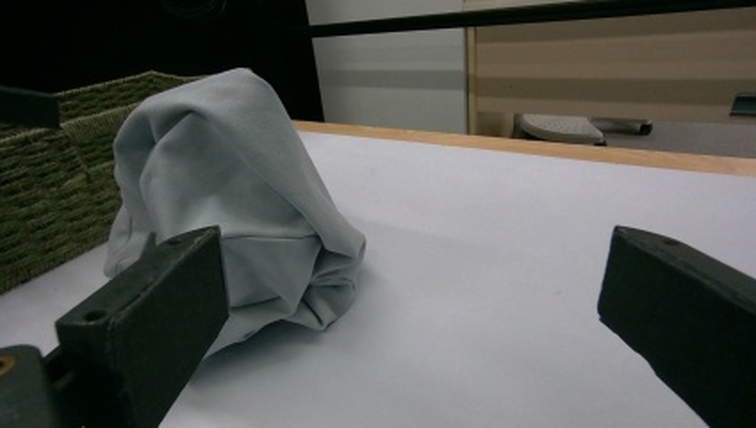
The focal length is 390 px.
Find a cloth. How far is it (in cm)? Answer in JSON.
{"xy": [221, 179], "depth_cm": 23.0}
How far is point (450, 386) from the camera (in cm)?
21.0
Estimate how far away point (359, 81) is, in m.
1.760
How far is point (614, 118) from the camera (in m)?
1.353
